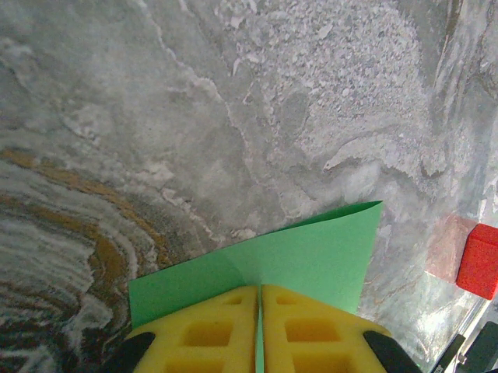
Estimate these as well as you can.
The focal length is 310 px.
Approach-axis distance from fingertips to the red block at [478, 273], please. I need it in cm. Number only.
15.0
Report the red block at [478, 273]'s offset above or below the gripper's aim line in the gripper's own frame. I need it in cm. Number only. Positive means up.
-12.1
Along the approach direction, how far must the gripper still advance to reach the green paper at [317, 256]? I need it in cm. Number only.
1.9
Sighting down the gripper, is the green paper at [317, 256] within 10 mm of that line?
No
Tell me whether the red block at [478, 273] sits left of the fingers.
No
